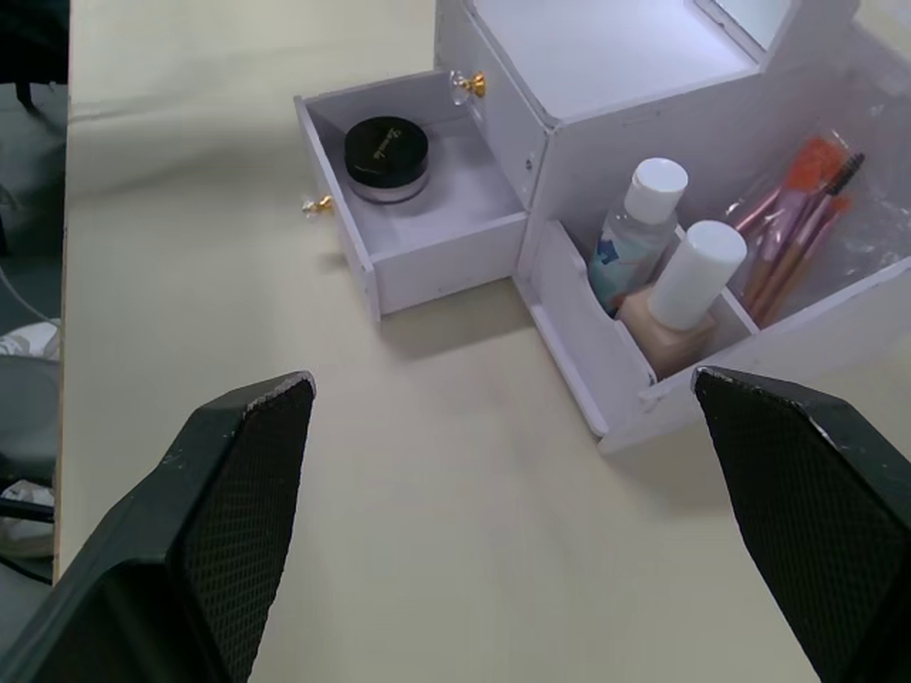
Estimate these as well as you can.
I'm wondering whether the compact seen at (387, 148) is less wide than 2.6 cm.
No

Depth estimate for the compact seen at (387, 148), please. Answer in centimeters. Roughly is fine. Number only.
34

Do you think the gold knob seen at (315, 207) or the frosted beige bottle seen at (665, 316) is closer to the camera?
frosted beige bottle

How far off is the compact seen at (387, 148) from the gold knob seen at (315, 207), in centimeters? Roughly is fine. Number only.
6

